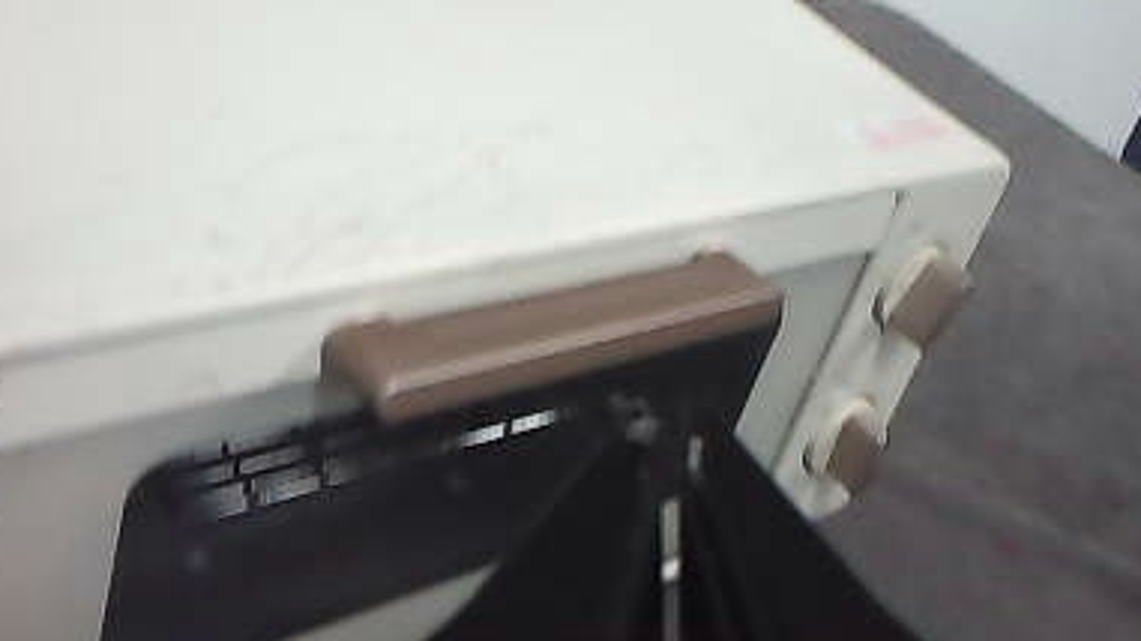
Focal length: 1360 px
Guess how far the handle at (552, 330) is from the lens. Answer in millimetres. 348
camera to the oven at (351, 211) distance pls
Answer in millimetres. 346
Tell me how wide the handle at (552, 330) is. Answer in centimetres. 2.5
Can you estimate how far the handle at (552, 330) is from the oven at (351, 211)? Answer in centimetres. 6.0
